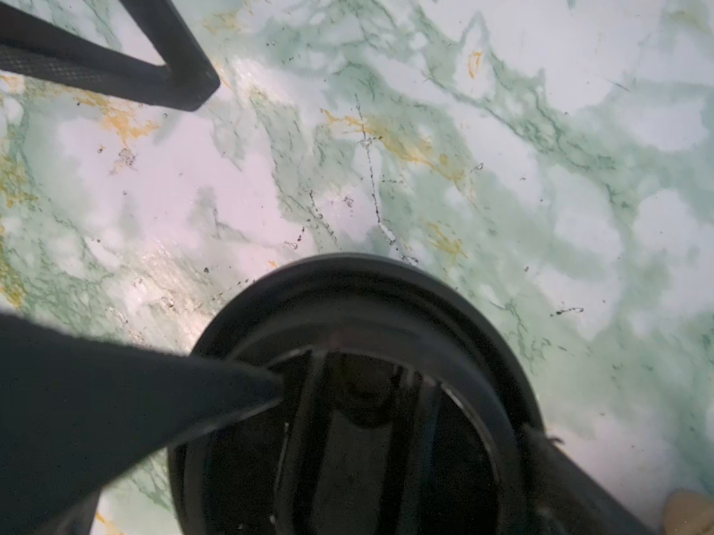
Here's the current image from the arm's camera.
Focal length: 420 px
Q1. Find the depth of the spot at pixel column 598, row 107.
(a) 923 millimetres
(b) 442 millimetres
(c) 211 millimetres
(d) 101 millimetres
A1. c

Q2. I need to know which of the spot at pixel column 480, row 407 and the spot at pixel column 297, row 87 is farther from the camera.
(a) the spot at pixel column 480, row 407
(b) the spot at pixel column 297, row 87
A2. b

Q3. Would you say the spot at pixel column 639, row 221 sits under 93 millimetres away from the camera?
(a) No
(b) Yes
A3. a

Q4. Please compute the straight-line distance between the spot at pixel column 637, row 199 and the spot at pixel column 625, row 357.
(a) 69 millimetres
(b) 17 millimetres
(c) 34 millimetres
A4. a

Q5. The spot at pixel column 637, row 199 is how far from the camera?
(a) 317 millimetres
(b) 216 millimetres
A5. b

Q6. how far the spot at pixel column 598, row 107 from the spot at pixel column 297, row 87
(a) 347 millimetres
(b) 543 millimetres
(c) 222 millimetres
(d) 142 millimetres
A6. d

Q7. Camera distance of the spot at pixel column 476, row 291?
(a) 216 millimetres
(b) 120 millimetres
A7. a

